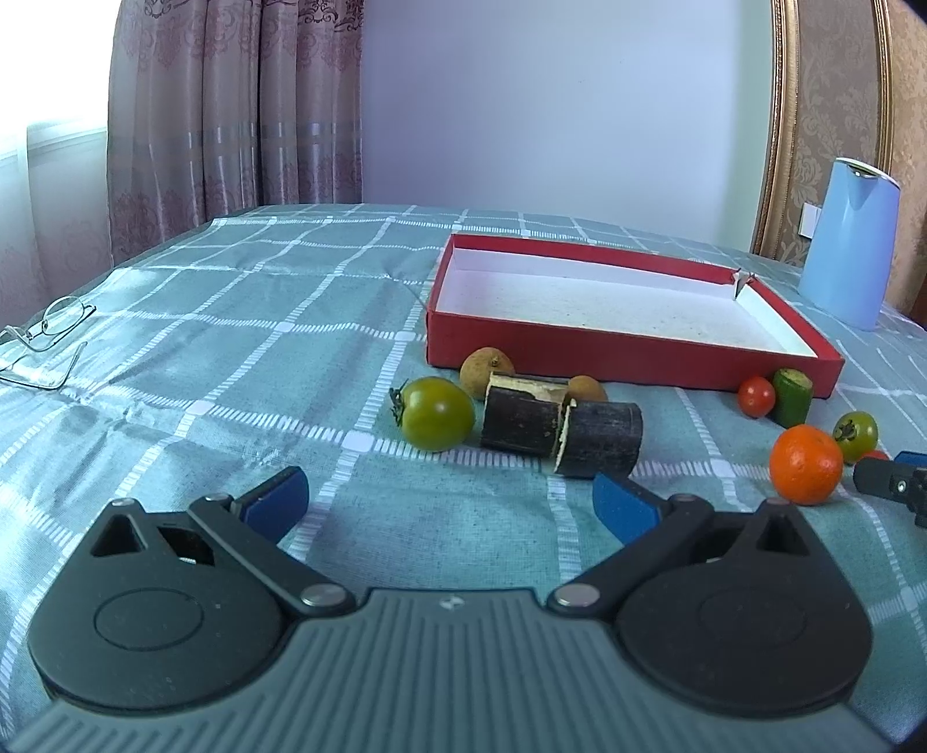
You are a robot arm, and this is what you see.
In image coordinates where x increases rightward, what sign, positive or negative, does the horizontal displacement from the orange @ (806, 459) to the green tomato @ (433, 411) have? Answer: negative
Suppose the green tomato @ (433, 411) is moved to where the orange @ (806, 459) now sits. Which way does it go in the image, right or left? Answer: right
